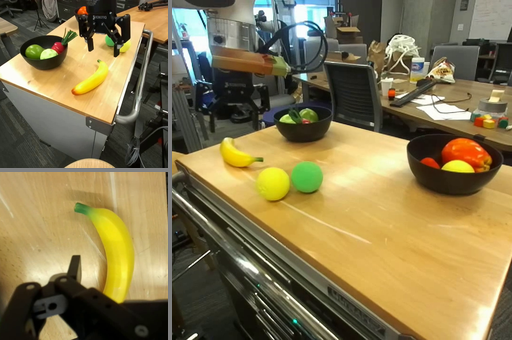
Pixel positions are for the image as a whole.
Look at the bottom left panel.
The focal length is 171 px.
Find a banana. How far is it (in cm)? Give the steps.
Pixel: (118, 251)
Endpoints: (97, 208), (127, 293)
Size in the image = sqrt((127 - 97)^2 + (293 - 208)^2) = 90 px
Actual size: about 12.5 cm
Depth = focal length * actual size / size in the image = 171 * 12.5 / 90 = 23.8 cm
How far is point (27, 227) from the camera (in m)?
0.204
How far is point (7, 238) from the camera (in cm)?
20.5
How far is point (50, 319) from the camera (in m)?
0.268
